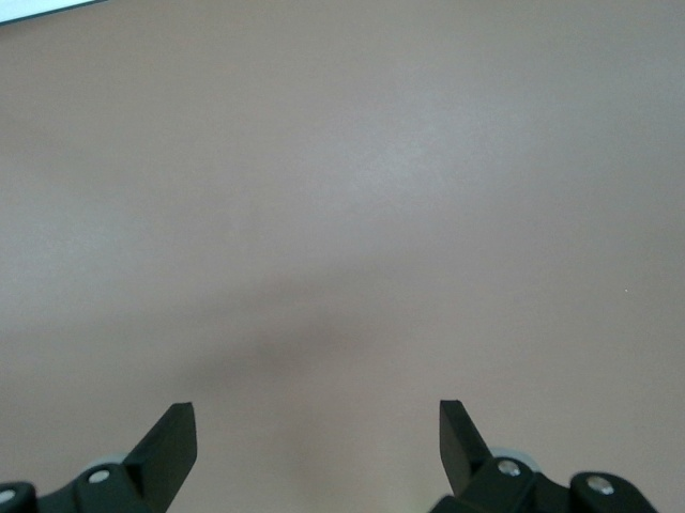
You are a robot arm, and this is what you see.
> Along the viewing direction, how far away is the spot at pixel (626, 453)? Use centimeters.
65.8 centimeters
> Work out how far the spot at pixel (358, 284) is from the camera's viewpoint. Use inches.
25.2 inches
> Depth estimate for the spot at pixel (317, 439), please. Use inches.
26.2 inches
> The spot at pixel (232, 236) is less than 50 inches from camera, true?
Yes
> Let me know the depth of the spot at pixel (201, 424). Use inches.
26.3 inches
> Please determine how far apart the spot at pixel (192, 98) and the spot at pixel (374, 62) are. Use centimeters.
27.5 centimeters
